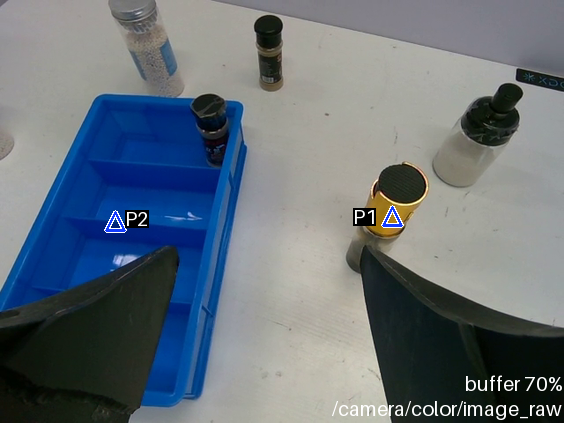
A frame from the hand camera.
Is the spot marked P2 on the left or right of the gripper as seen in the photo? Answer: left
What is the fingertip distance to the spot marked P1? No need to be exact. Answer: 17 centimeters
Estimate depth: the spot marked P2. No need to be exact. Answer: 39 centimeters
